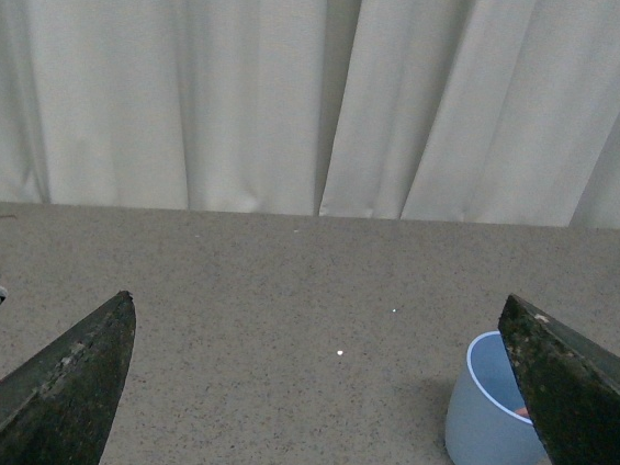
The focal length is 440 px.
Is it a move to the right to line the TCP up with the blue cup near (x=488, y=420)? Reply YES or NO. YES.
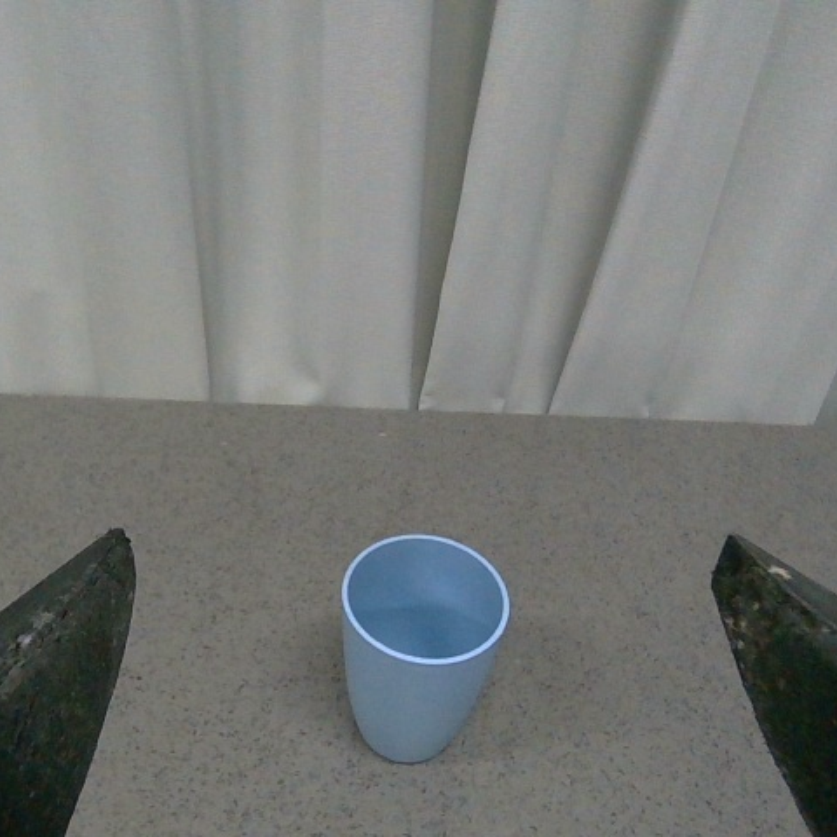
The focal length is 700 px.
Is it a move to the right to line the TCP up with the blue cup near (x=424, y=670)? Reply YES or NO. YES.
